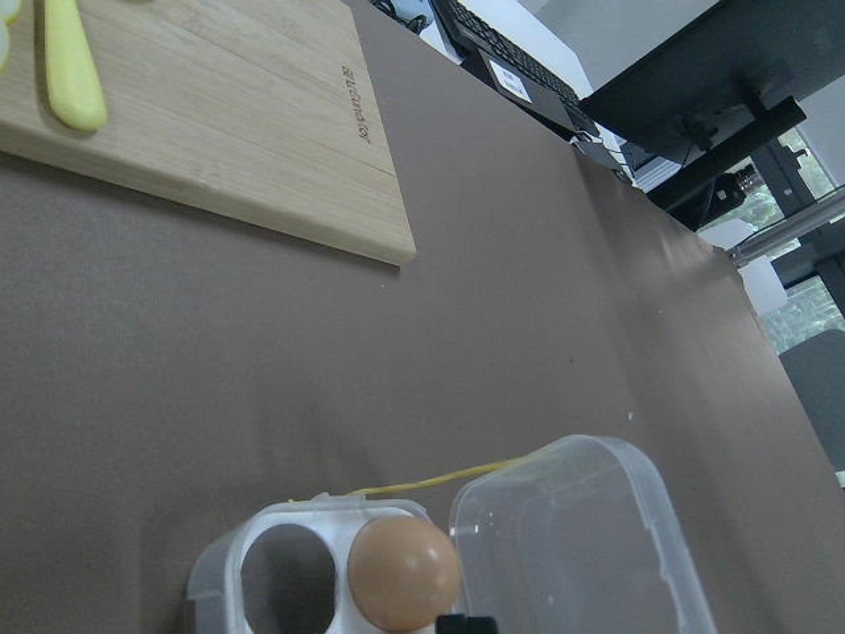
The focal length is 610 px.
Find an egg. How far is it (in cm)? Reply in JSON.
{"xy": [403, 568], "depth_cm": 22.6}
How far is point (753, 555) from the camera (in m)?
0.61
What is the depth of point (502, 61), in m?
0.91
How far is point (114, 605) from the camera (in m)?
0.20
